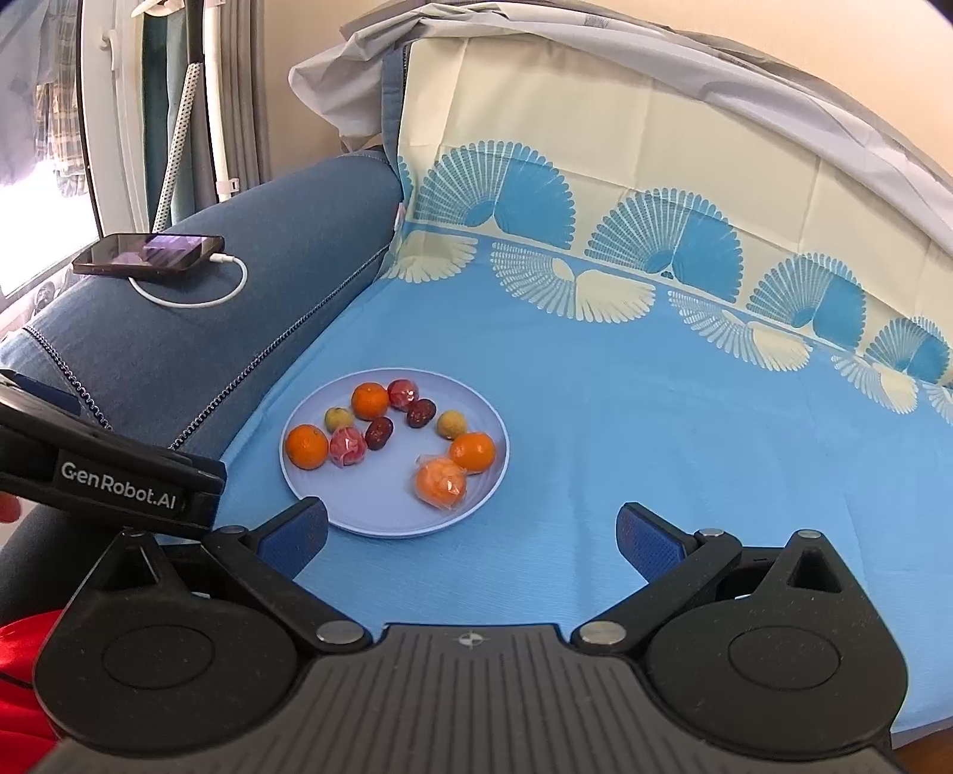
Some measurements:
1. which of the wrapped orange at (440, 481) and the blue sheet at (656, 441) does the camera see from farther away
Between the wrapped orange at (440, 481) and the blue sheet at (656, 441), the object deeper in the scene is the blue sheet.
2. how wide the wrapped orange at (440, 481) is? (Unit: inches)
Width-wise, the wrapped orange at (440, 481) comes in at 1.7 inches.
